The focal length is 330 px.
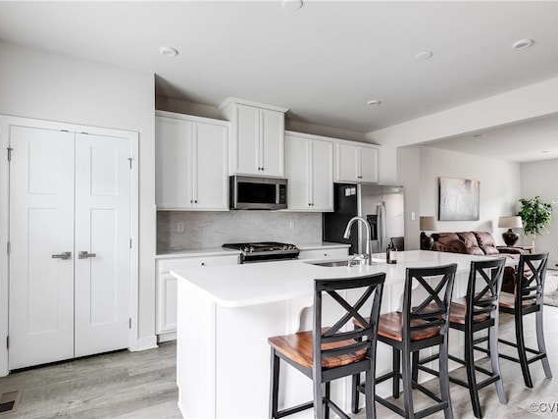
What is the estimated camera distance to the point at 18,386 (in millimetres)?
2449

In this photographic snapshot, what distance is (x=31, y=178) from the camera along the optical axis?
8.97 feet

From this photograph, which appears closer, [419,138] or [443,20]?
[443,20]

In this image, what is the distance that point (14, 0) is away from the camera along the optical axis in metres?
2.17

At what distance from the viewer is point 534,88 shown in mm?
3500

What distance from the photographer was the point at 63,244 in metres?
2.85

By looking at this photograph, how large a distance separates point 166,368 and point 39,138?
85.8 inches

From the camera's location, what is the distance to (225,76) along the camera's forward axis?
3308 millimetres

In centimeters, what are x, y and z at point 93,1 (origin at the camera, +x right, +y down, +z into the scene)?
(-121, -135, 216)

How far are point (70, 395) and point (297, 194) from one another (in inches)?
123

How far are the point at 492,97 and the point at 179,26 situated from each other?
347cm

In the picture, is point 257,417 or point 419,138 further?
point 419,138

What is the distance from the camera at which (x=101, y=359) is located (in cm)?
291

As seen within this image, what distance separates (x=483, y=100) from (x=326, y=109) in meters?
1.84

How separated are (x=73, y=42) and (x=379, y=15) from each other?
2386 millimetres

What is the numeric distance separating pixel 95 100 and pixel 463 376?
385 centimetres

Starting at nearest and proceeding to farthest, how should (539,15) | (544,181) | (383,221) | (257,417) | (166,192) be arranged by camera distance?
(257,417) → (539,15) → (166,192) → (383,221) → (544,181)

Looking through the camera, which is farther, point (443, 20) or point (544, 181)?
point (544, 181)

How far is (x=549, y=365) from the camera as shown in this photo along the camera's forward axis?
9.16 feet

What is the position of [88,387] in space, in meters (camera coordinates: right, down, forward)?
(-1.39, 1.30, 2.43)

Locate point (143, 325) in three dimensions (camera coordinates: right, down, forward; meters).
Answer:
(-1.29, 1.10, 3.16)

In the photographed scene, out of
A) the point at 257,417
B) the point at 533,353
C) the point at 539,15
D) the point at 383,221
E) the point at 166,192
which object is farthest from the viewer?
the point at 383,221

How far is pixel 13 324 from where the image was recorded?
8.74ft
